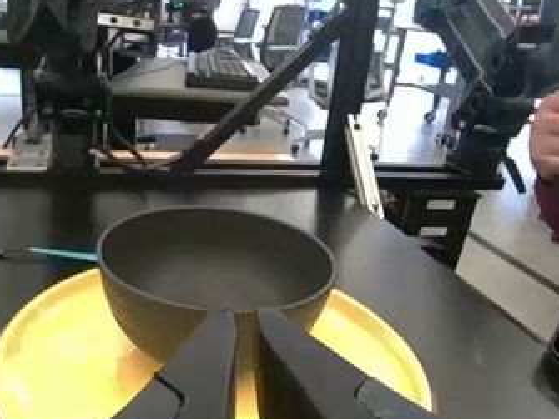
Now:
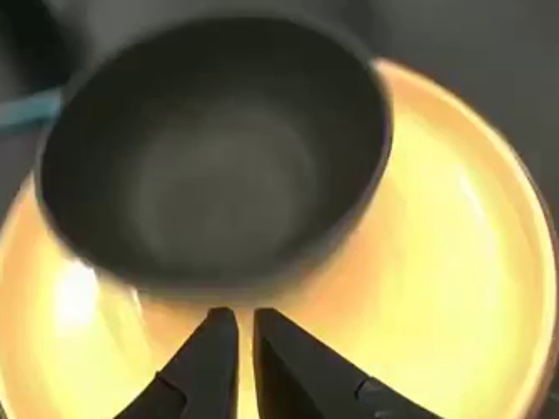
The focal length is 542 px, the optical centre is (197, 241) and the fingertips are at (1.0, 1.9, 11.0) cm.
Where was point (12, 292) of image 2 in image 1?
[15, 347]
